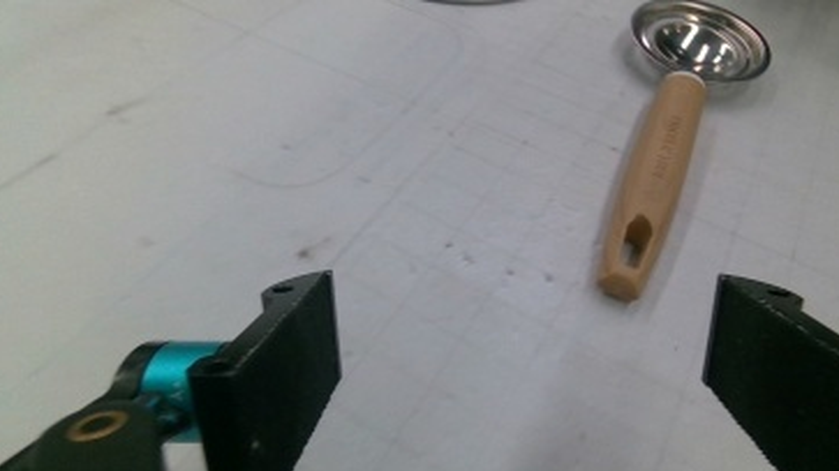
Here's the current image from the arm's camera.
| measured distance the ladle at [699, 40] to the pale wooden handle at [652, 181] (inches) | 5.1 |
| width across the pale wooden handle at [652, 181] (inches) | 0.8 |
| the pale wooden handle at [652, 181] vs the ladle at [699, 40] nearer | pale wooden handle |
